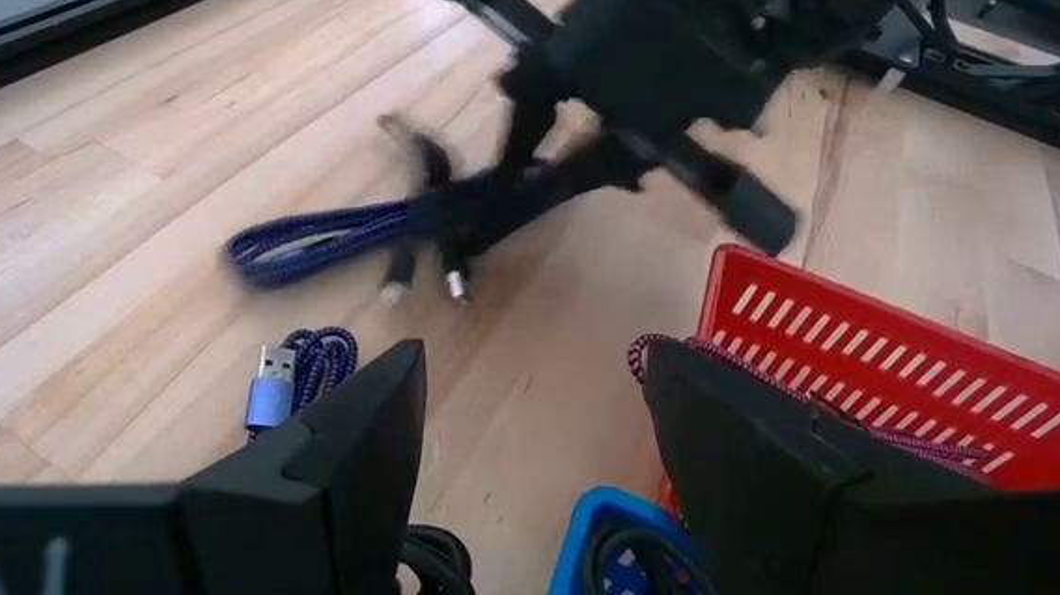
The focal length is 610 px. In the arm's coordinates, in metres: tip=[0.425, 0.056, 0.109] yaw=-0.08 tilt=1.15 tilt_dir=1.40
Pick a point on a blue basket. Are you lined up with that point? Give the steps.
Blue basket: pixel (603, 504)
Spot straight below the gripper: (473, 532)
Error right in the picture ≈ 0.029 m
Error up in the picture ≈ 0.000 m
Picture right, in the arm's axes = (cos(yaw), sin(yaw)) = (cos(-0.08), sin(-0.08)) = (0.997, -0.080)
Picture up, in the arm's axes = (-sin(yaw), cos(yaw)) = (0.080, 0.997)
Move = error right · picture right + error up · picture up = 0.029 · (0.997, -0.080) + 0.000 · (0.080, 0.997) = (0.029, -0.002) m
Goal = tip + move = (0.425, 0.056) + (0.029, -0.002) = (0.454, 0.054) m
Length of the move = √(0.029² + (-0.002)²) = 0.029 m
Lined up (within 0.02 m)? 0.029 ≥ 0.02, so no
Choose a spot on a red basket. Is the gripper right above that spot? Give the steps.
Red basket: pixel (919, 379)
Spot straight below the gripper: (473, 532)
Error right in the picture ≈ 0.164 m
Error up in the picture ≈ 0.063 m
Picture right, in the arm's axes = (cos(yaw), sin(yaw)) = (cos(-0.08), sin(-0.08)) = (0.997, -0.080)
Picture up, in the arm's axes = (-sin(yaw), cos(yaw)) = (0.080, 0.997)
Move = error right · picture right + error up · picture up = 0.164 · (0.997, -0.080) + 0.063 · (0.080, 0.997) = (0.169, 0.050) m
Goal = tip + move = (0.425, 0.056) + (0.169, 0.050) = (0.594, 0.106) m
Length of the move = √(0.169² + 0.050²) = 0.176 m
Lined up (within 0.02 m)? 0.176 ≥ 0.02, so no
